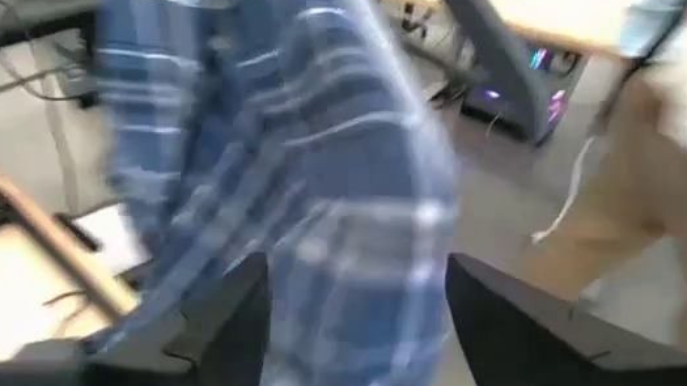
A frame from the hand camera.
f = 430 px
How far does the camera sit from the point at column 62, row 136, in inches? 77 in.
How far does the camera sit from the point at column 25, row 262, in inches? 23 in.
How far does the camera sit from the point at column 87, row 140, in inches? 76 in.
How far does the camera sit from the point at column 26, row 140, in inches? 75 in.
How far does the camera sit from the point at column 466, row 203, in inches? 75 in.
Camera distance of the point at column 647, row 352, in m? 0.06 m.
